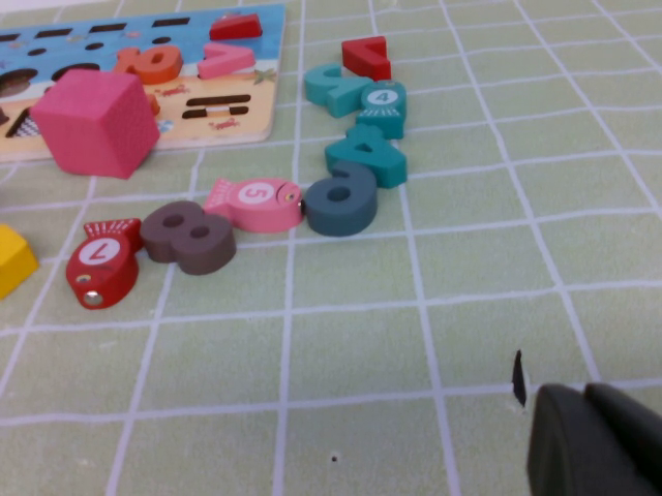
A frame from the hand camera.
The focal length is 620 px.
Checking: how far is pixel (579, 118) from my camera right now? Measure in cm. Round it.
37 cm
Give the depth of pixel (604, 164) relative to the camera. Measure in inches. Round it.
13 in
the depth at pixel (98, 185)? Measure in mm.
350 mm
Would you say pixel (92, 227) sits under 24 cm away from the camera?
no
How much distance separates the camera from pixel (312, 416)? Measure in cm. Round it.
24 cm
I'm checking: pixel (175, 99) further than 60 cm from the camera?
no
